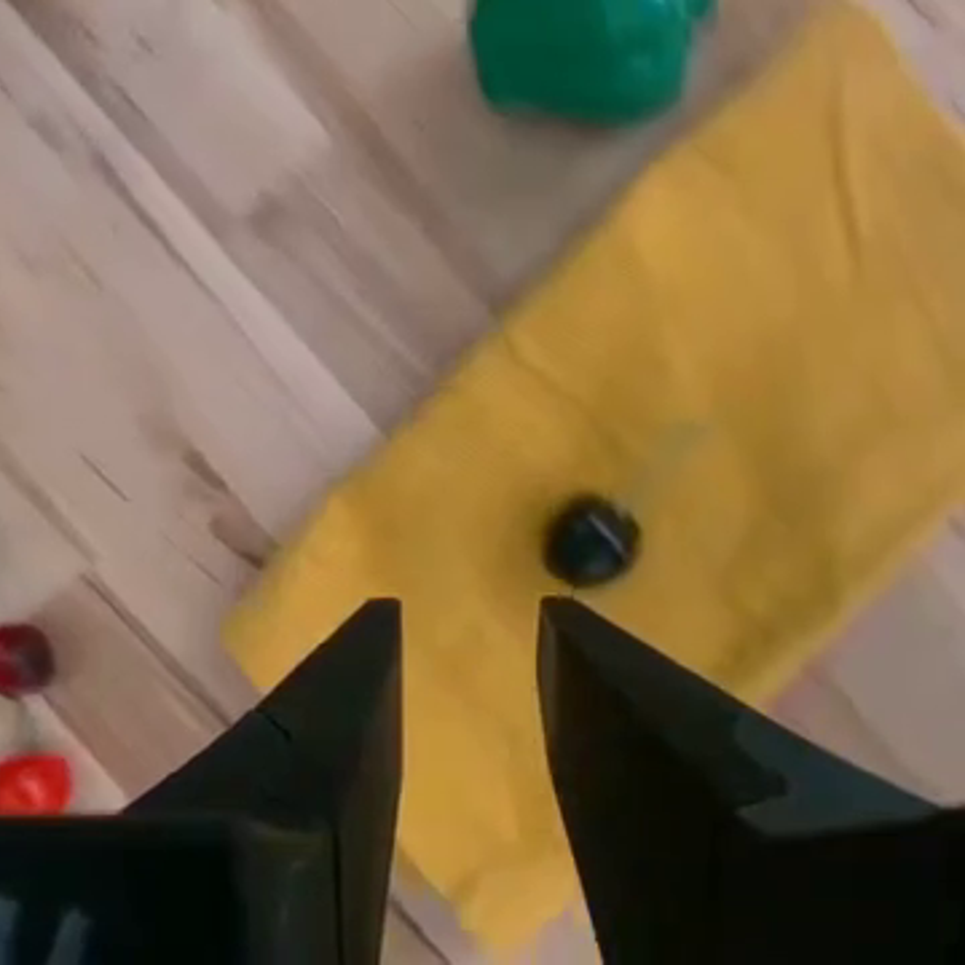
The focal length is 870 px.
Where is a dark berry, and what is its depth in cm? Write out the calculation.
Position in the image: (591, 545)
Edges: (551, 523), (630, 563)
Size in pixels = sqrt((630 - 551)**2 + (563 - 523)**2) = 89 px
Physical size ~ 2.2 cm
Distance = focal length * physical size / size in pixels = 870 * 2.2 / 89 = 21.5 cm
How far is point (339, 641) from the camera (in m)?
0.091
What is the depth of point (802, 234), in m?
0.225
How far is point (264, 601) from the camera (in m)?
0.241
